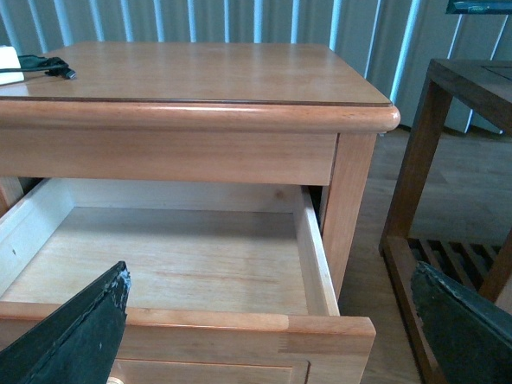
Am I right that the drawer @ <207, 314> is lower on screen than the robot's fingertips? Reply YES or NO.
YES
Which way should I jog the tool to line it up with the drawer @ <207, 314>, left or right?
left
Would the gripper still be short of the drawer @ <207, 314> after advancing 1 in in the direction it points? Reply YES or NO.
YES
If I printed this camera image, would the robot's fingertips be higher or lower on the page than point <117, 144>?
lower
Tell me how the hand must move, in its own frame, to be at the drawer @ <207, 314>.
1.1 in to the left, then 4.6 in down, then 3.3 in forward
